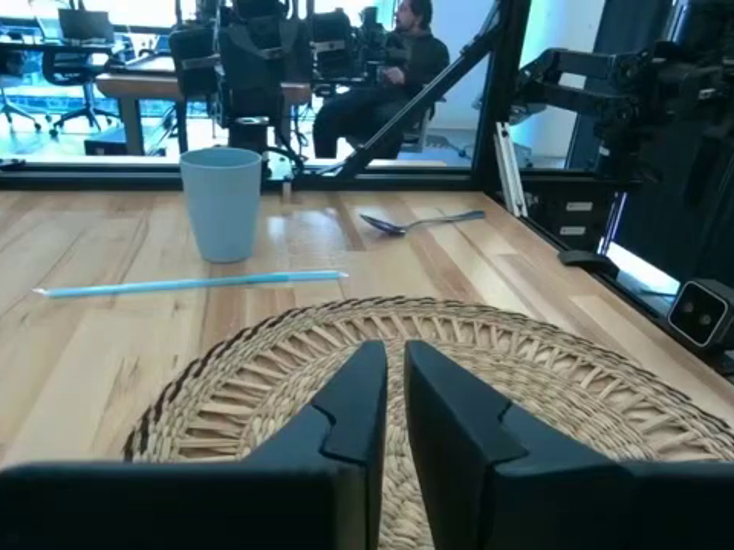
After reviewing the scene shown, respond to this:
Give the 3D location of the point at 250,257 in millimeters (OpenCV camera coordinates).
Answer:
(-123, -18, 518)

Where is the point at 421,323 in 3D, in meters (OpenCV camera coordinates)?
(0.045, 0.041, 0.420)

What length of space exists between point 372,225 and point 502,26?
0.328m

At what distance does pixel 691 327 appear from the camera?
416 millimetres

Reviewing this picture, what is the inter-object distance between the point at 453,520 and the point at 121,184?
0.723 meters

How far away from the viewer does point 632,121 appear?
2.577 ft

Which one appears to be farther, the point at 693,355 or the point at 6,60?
the point at 6,60

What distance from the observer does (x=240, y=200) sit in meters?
0.480

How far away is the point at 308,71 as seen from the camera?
1.824ft

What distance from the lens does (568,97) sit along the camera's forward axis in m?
0.856

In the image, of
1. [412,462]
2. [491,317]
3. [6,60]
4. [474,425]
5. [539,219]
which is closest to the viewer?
[474,425]

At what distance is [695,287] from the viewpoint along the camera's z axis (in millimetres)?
416

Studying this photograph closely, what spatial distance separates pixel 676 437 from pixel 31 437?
399mm

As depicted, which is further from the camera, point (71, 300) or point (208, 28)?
point (208, 28)

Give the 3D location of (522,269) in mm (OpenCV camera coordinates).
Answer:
(167, -6, 541)

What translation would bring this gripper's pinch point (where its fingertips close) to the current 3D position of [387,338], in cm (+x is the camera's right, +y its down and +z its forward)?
(0.9, 3.0, 28.7)

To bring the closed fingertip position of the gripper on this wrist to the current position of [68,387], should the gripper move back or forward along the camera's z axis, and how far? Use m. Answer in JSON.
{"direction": "forward", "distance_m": 0.211}

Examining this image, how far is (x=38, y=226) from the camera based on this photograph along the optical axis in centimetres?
55.4

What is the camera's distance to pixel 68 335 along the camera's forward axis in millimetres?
372

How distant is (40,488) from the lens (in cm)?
3.4

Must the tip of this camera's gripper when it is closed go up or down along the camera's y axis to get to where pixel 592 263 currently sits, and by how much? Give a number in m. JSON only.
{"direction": "up", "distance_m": 0.033}

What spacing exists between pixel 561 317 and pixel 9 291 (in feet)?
1.622

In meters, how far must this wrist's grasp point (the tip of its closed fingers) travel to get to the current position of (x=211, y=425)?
0.226

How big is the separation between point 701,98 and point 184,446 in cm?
75.7

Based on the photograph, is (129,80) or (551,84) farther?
(129,80)

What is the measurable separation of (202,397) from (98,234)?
324mm

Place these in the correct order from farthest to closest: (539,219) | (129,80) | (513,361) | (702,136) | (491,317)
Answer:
1. (129,80)
2. (539,219)
3. (702,136)
4. (491,317)
5. (513,361)
